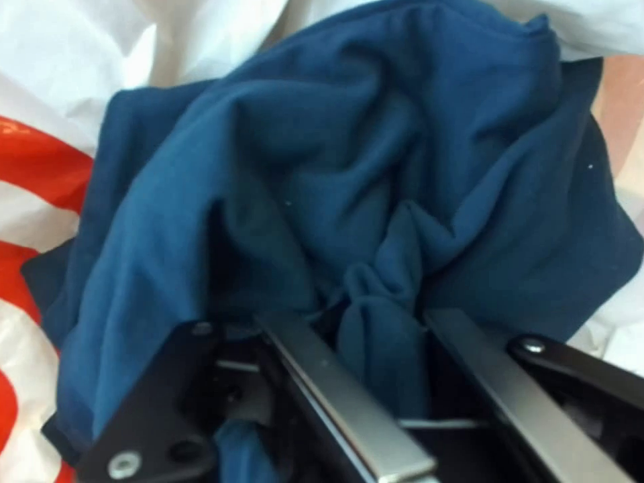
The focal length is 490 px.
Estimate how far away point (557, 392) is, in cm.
11.5
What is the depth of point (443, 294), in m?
0.145
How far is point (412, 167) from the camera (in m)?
0.149
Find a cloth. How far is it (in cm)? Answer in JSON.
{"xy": [376, 173], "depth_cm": 14.2}
